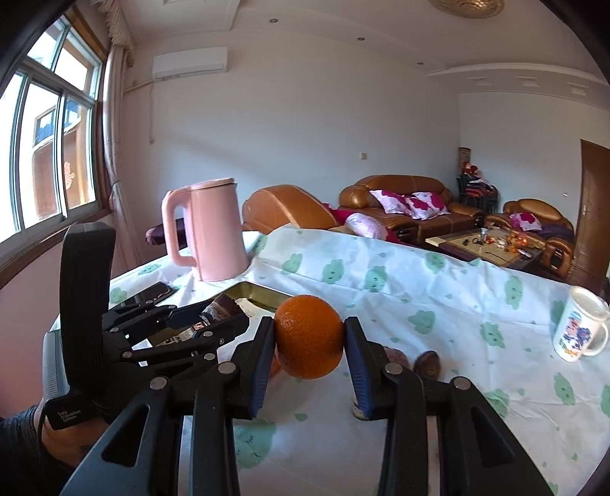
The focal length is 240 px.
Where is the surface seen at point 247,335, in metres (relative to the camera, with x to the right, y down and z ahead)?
(-0.089, 0.106, 0.325)

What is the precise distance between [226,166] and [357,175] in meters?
1.626

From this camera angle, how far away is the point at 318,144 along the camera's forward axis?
2.501m

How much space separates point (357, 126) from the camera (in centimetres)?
260.0

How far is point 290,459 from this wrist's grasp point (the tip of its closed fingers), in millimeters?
144

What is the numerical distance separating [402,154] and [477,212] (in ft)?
4.708

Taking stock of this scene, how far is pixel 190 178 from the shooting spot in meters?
2.060

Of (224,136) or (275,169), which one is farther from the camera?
(275,169)

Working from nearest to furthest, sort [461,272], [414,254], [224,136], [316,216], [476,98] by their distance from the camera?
[461,272] → [414,254] → [316,216] → [224,136] → [476,98]

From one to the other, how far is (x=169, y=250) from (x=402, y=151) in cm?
346.5

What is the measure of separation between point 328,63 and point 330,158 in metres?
1.347

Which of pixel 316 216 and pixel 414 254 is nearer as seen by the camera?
pixel 414 254

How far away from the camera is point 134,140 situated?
164.4cm

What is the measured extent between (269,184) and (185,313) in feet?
8.023

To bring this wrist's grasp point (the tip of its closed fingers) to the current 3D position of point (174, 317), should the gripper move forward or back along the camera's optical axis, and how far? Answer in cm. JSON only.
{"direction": "forward", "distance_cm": 4.5}

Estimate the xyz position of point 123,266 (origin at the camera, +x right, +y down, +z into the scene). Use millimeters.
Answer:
(-1696, 34, 1661)

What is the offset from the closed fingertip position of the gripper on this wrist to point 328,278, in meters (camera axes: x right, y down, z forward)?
(0.040, -0.005, 0.350)

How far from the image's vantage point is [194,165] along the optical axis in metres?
2.034

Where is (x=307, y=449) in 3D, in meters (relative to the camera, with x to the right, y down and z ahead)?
(0.000, 0.172, 0.166)

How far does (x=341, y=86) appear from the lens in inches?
91.55

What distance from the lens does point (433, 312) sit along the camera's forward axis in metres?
0.349

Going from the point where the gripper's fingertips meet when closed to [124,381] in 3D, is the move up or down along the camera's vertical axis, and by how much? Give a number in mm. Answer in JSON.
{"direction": "down", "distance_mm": 27}

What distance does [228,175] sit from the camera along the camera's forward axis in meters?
2.221

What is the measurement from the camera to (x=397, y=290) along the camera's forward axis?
16.25 inches

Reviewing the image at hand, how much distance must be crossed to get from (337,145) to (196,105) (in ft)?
5.638

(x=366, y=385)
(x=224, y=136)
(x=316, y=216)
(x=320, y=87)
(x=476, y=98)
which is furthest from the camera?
(x=476, y=98)
